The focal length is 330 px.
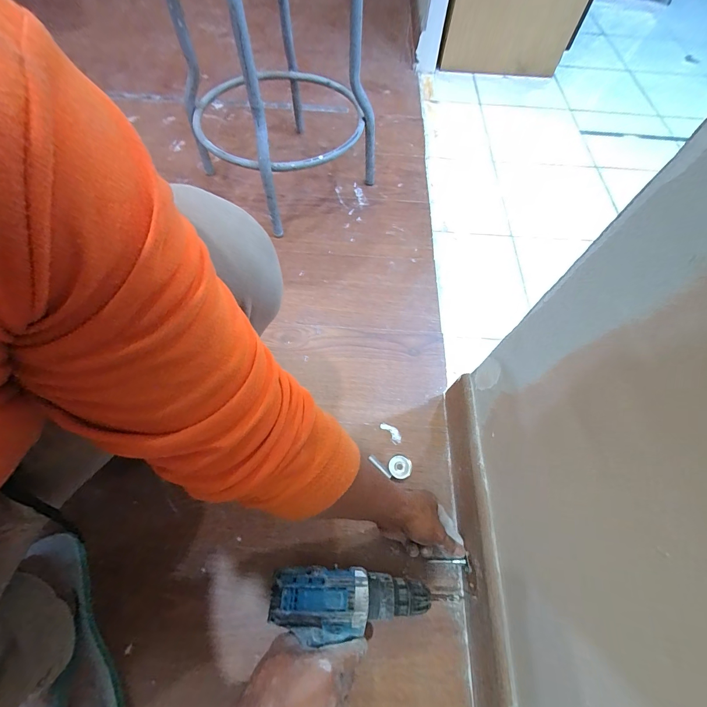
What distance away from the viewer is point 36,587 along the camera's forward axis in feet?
1.296

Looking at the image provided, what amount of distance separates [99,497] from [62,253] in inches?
21.50

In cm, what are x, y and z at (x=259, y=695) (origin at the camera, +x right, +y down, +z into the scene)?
(-9.0, 32.7, 31.4)

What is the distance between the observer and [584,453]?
0.295 metres

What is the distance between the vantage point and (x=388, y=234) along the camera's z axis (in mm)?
790

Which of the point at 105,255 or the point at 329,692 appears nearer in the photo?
the point at 105,255

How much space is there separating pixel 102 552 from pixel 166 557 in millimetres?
93

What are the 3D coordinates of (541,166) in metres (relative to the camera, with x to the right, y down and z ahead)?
(0.621, -0.618, 1.086)

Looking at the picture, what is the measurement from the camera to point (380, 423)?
584mm

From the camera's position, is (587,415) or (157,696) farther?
(157,696)

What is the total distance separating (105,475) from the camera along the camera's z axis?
51.5cm

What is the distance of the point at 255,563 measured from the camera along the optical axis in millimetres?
480

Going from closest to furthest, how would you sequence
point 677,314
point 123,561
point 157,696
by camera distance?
1. point 677,314
2. point 157,696
3. point 123,561

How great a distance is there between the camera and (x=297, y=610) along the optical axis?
373mm

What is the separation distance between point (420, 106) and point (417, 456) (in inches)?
41.46

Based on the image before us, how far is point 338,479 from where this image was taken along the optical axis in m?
0.299

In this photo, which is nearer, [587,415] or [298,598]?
[587,415]

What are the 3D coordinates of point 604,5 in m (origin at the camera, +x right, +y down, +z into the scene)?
(1.044, -1.449, 1.367)

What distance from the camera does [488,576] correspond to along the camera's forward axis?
0.407m

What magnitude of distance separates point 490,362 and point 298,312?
388 mm

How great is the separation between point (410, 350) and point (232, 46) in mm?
1231

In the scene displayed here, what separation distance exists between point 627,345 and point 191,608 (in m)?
0.598

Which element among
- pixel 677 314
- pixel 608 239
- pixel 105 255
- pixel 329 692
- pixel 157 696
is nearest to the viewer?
pixel 105 255
